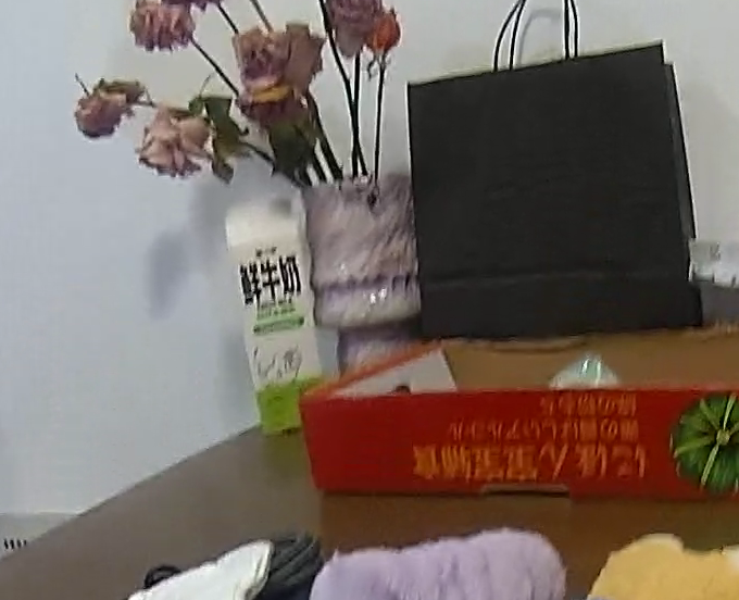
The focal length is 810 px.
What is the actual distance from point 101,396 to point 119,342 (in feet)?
0.305

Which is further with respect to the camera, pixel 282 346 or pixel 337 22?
pixel 282 346

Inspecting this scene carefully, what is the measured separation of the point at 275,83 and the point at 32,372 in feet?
2.464

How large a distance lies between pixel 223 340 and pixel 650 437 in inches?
27.70

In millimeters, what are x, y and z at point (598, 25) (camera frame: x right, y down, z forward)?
(218, -295, 784)

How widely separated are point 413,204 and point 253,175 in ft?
0.903

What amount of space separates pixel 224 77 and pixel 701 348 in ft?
2.153

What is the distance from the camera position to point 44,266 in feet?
3.939

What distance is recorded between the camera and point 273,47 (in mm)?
713

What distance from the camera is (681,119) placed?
0.720 metres

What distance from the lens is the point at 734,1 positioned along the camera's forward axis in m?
0.714

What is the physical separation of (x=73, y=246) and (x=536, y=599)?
3.477ft

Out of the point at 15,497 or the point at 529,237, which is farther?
the point at 15,497

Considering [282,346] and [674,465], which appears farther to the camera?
[282,346]

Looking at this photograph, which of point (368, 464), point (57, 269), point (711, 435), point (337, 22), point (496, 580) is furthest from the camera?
point (57, 269)

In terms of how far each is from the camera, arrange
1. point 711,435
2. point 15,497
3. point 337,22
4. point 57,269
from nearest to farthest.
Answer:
point 711,435
point 337,22
point 57,269
point 15,497

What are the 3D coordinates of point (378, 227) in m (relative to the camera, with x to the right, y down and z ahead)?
(0.008, -0.071, 0.793)

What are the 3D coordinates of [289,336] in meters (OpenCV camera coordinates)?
(-0.080, 0.035, 0.816)

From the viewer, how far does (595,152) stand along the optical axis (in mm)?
688

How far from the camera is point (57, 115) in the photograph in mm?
1159

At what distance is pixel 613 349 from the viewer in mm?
673

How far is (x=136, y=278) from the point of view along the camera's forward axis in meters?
1.110

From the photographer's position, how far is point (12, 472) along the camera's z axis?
1.309 meters
